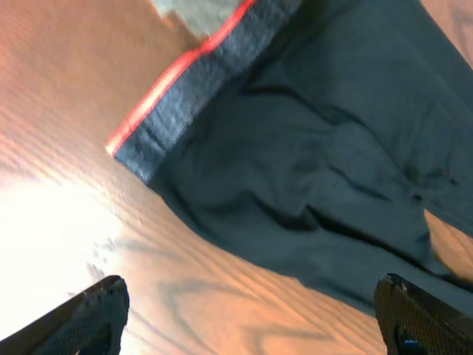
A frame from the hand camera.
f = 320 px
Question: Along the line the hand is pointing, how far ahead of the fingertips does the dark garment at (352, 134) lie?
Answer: 289mm.

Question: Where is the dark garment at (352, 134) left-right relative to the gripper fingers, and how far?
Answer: 116mm right.

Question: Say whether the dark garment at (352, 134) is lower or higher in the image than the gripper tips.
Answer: Higher.

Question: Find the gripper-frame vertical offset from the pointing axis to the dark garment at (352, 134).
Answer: 47mm down.

